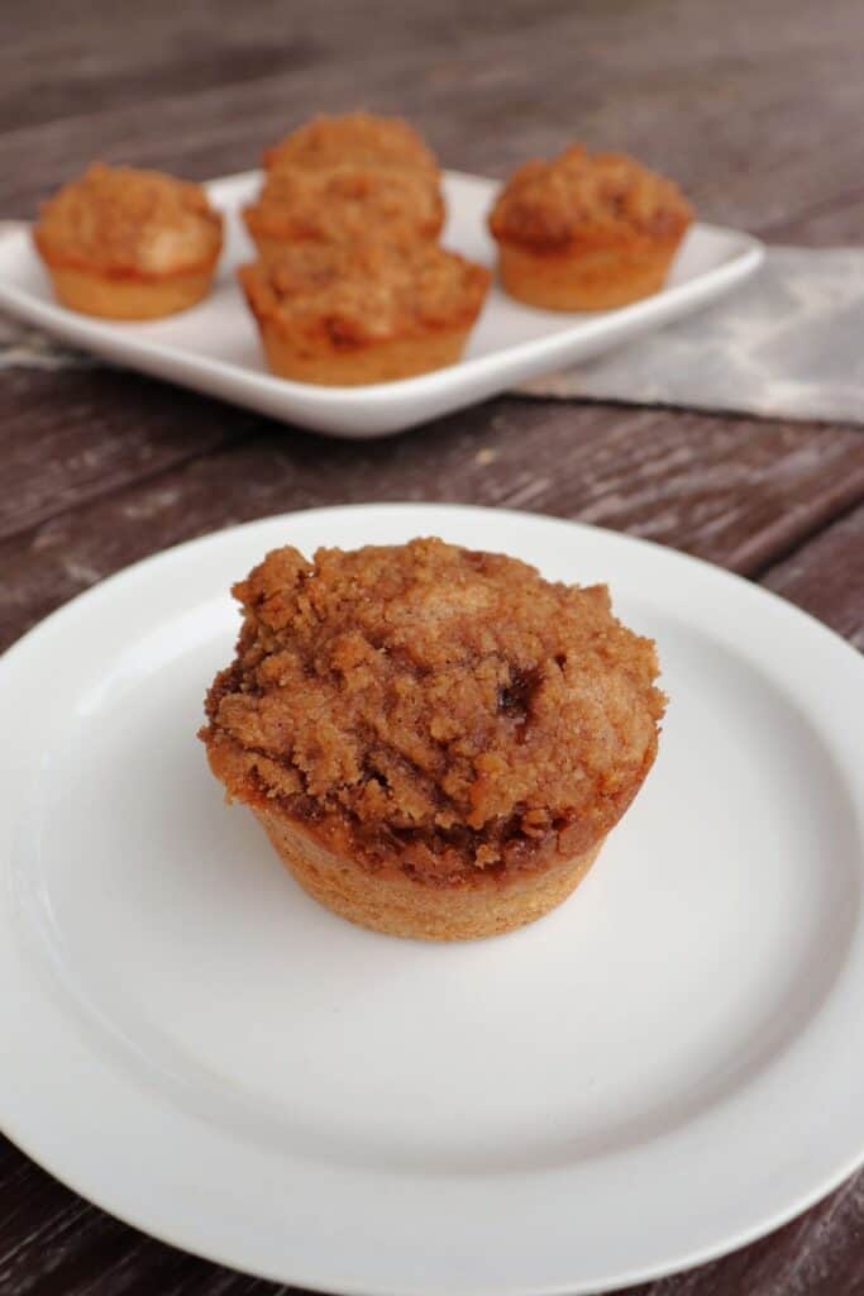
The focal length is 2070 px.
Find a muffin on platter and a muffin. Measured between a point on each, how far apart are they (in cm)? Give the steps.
Muffin on platter: at (363, 310), depth ≈ 54.8 cm
Muffin: at (433, 733), depth ≈ 36.1 cm
Difference across the image ≈ 10.6 cm
Depth difference = 54.8 - 36.1 = 18.7 cm
Straight-line distance = √(difference across the image² + depth difference²) = √(10.6² + 18.7²) = 21.5 cm
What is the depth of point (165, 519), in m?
0.53
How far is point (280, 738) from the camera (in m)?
0.37
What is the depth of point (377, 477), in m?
0.55
